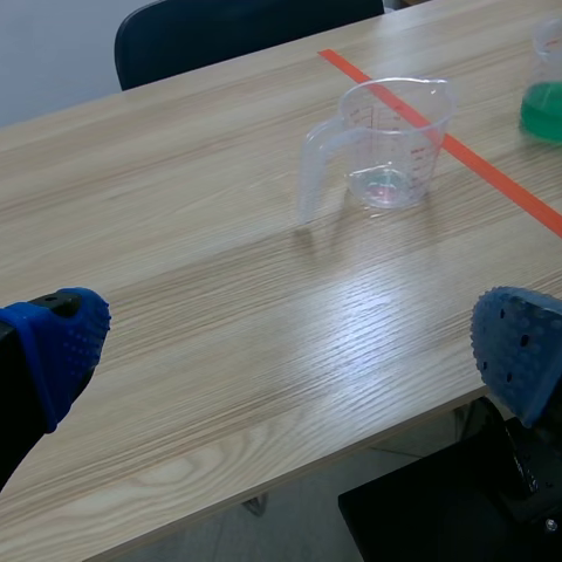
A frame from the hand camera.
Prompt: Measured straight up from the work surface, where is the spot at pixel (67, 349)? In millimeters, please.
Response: 208

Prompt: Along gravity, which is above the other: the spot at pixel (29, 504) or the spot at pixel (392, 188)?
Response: spot at pixel (392, 188)

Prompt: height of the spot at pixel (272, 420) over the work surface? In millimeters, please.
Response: 0

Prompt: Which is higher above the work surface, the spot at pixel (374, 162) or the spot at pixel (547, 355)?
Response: spot at pixel (547, 355)

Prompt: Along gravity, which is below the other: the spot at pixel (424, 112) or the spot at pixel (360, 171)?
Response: spot at pixel (360, 171)

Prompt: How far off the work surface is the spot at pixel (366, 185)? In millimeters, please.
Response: 24

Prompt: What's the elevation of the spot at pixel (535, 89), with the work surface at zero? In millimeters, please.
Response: 43

